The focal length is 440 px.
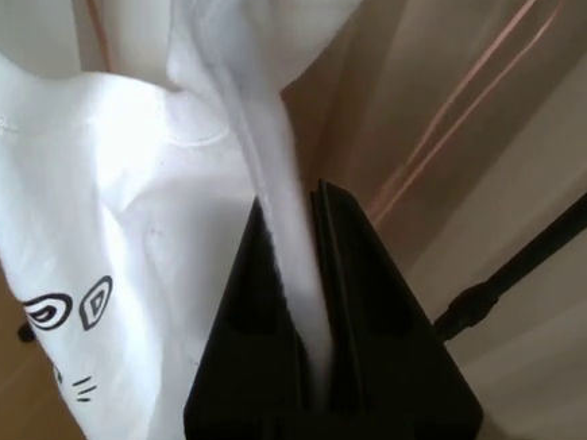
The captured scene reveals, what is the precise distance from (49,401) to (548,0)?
1.253m

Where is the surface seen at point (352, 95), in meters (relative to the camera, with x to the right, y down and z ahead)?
(0.091, -0.192, 0.669)

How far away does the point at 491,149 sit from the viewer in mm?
609

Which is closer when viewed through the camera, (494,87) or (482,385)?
(494,87)

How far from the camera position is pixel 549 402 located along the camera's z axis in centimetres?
90.0

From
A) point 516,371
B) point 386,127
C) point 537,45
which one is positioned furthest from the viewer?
point 516,371

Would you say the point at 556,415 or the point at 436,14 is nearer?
the point at 436,14

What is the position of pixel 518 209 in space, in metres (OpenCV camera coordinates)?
(0.338, -0.015, 0.663)

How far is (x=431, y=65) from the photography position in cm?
58.4

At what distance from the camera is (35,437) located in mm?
981

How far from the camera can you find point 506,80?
21.53 inches

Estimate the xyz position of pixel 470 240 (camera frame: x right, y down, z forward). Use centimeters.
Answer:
(29.4, 3.5, 73.6)

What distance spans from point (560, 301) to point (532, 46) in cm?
41.7

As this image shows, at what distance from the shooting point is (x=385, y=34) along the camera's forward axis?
570mm

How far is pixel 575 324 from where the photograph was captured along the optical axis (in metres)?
0.731

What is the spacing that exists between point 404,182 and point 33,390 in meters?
1.017

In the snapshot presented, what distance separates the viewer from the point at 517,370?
34.88 inches

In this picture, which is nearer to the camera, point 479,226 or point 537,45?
point 537,45

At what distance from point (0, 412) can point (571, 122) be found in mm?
1278

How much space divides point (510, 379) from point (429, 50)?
70.4 centimetres

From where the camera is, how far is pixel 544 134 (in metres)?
0.560

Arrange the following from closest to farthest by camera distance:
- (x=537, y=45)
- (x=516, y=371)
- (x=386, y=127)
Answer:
(x=537, y=45), (x=386, y=127), (x=516, y=371)

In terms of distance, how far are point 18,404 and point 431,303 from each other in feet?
3.284
